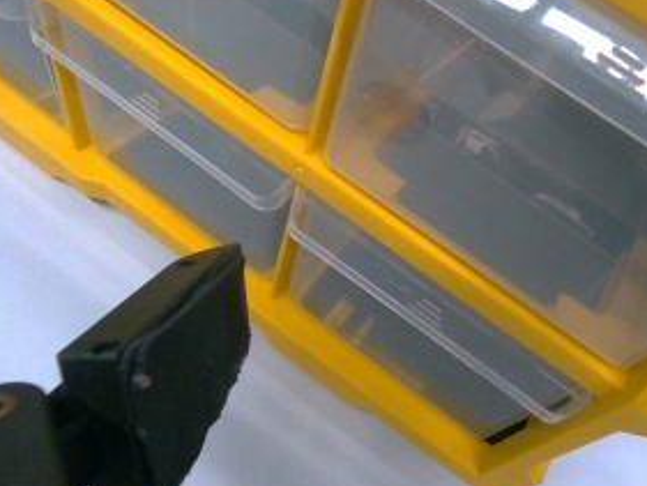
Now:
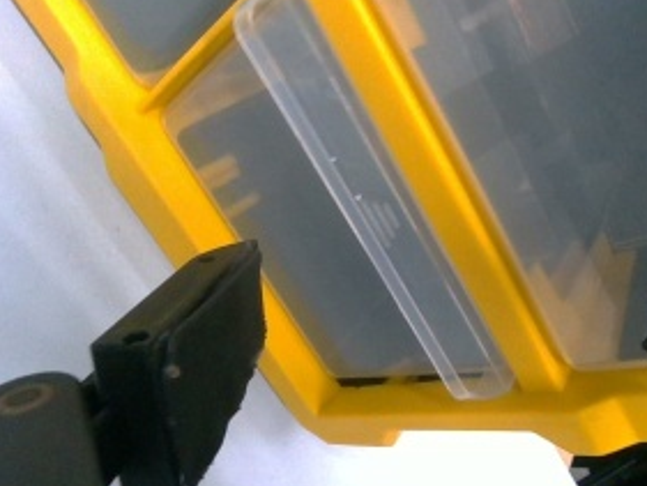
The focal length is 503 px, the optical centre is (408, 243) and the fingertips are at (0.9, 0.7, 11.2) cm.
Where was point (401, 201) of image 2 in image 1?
[435, 293]
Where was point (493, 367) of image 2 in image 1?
[569, 390]
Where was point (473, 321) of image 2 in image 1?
[533, 360]
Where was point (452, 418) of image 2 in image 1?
[561, 439]
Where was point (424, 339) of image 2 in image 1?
[503, 386]
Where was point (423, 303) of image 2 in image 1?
[488, 360]
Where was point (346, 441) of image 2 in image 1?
out of view
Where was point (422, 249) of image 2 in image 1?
[466, 321]
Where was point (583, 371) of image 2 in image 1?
[630, 366]
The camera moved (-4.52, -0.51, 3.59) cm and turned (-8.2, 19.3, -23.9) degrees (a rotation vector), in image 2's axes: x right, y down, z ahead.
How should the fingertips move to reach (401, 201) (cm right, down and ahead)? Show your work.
In image 1: (435, 293)
Lens distortion: small
Corrected for the turn = (435, 293) rotated by (8.2, -19.3, 23.9) degrees = (258, 194)
Shift in x = 258 − 401 = -143 px
Pixels from centre = 258 − 408 = -150 px
Depth = (focal length × move right − pixels from centre × move ahead) ÷ shift = (503 × (-4.52) − (-150) × 3.59) ÷ (-143) = (-2273.56 − (-538.5)) ÷ (-143) = -1735.06 ÷ (-143) = 12.1 cm
Right of the camera = (x − centre x) × depth ÷ focal length = (401 − 408) × 12.1 ÷ 503 = -0.2 cm
Down from the camera = (y − centre y) × depth ÷ focal length = (201 − 243) × 12.1 ÷ 503 = -1.0 cm
Offset = (right, down, depth) − fingertips = (-0.2, -1.0, 12.1) − (0.9, 0.7, 11.2) = (-1.1, -1.7, 0.9) cm
If I closed now, would that point be between the fingertips? maybe
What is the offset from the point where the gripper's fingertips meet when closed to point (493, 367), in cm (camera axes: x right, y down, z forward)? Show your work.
In image 1: (569, 390)
Lens distortion: small
Corrected for the turn = (569, 390) rotated by (8.2, -19.3, 23.9) degrees = (343, 328)
Shift in x = 343 − 493 = -150 px
Pixels from centre = 343 − 408 = -65 px
Depth = (focal length × move right − pixels from centre × move ahead) ÷ shift = (503 × (-4.52) − (-65) × 3.59) ÷ (-150) = (-2273.56 − (-233.35)) ÷ (-150) = -2040.21 ÷ (-150) = 13.6 cm
Right of the camera = (x − centre x) × depth ÷ focal length = (493 − 408) × 13.6 ÷ 503 = 2.3 cm
Down from the camera = (y − centre y) × depth ÷ focal length = (367 − 243) × 13.6 ÷ 503 = 3.4 cm
Offset = (right, down, depth) − fingertips = (2.3, 3.4, 13.6) − (0.9, 0.7, 11.2) = (1.4, 2.7, 2.4) cm
If I closed now, would that point be between the fingertips? no
